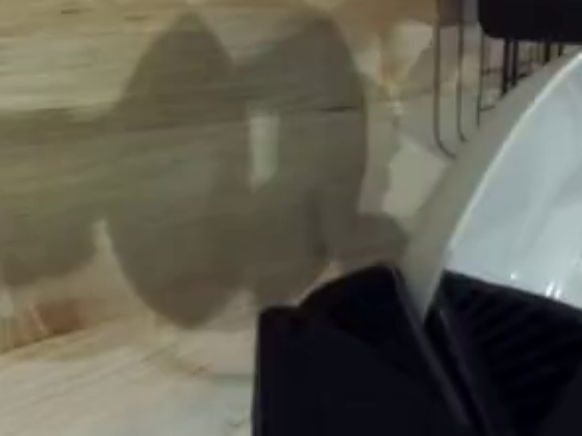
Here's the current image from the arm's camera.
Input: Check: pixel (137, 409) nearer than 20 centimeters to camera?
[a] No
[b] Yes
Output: [a]
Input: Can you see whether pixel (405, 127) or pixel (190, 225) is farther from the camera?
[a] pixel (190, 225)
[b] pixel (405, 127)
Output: [b]
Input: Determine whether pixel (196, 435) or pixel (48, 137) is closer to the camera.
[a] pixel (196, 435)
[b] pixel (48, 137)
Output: [b]
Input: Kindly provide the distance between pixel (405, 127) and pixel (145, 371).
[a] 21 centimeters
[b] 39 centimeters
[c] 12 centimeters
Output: [a]
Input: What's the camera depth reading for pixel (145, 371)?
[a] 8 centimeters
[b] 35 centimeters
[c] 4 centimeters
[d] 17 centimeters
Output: [b]
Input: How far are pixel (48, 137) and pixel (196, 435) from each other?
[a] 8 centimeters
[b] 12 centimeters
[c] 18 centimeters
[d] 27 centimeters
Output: [c]
